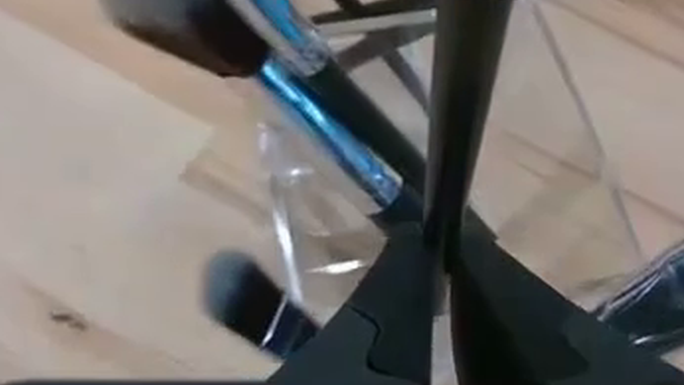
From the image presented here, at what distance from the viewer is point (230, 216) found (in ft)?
0.676

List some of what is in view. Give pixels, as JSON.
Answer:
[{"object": "clear container", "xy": [534, 224]}]

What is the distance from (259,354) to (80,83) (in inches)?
4.36

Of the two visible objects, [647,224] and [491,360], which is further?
[647,224]

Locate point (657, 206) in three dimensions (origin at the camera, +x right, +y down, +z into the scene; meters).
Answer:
(0.106, 0.005, 0.211)

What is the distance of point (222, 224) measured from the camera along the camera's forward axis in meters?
0.205

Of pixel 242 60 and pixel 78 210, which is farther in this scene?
pixel 78 210

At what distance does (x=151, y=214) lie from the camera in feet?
0.674

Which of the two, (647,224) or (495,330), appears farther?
(647,224)

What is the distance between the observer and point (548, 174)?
0.703 feet

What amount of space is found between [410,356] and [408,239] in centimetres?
3.6

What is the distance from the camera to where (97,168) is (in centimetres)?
21.0

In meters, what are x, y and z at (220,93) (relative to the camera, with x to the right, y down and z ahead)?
(-0.042, -0.034, 0.221)

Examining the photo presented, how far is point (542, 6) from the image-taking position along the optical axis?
24.0 centimetres

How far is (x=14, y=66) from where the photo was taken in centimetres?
22.3

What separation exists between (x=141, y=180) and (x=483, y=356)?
0.509 feet

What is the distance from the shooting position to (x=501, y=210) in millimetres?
209

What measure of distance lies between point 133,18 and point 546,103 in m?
0.161
